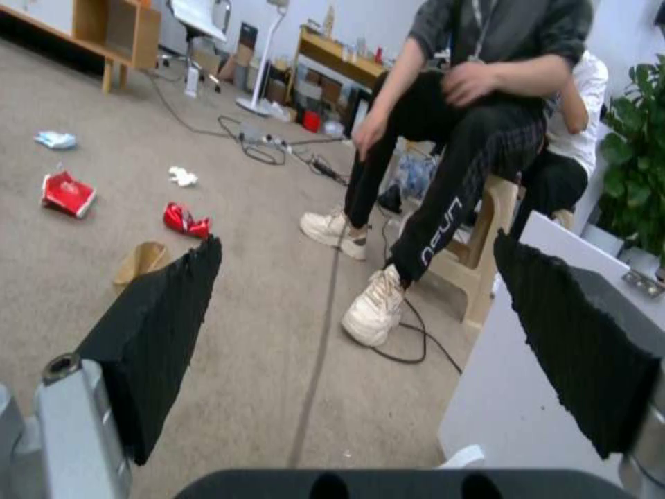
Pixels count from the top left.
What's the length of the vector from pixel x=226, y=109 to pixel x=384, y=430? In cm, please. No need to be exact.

I get 256 cm.

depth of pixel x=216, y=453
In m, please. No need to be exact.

Estimated at 0.52 m.

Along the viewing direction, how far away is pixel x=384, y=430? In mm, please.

694 mm.

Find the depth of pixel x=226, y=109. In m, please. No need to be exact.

Roughly 2.77 m from the viewpoint.

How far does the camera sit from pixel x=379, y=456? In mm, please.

It's 637 mm away.

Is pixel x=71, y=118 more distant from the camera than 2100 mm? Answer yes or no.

no

